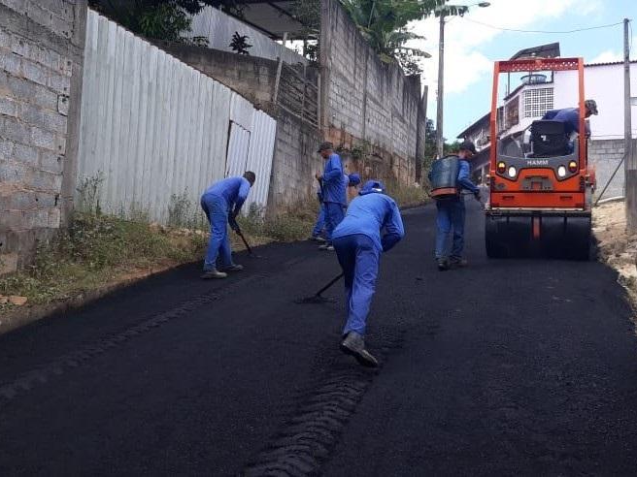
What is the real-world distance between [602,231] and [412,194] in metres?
12.0

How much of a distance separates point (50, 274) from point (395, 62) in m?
19.8

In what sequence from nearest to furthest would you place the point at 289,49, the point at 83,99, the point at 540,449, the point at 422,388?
the point at 540,449, the point at 422,388, the point at 83,99, the point at 289,49

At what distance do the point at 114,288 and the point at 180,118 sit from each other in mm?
3770

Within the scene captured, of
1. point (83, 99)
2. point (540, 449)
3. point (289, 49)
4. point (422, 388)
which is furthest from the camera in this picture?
point (289, 49)

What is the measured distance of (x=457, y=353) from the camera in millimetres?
5286

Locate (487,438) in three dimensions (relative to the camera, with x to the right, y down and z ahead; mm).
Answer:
(870, 1030, 3701)

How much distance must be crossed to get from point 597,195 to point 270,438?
20904 millimetres

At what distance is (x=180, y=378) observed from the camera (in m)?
4.62

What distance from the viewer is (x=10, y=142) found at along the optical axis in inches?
260

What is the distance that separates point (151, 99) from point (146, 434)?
666cm

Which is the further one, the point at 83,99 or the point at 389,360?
the point at 83,99

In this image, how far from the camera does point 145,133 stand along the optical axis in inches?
370

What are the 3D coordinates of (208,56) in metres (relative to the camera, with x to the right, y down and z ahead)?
(-2.24, -3.70, 14.65)

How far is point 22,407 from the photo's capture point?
408 cm

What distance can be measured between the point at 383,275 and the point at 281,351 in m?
3.45

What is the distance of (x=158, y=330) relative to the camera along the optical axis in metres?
5.85

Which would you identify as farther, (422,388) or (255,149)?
(255,149)

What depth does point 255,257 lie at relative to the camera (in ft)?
32.3

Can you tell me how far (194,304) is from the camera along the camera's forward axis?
678cm

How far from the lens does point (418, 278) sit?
840cm

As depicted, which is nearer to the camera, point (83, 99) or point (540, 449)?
point (540, 449)

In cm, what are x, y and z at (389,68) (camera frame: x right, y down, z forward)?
(238, -569, 2406)
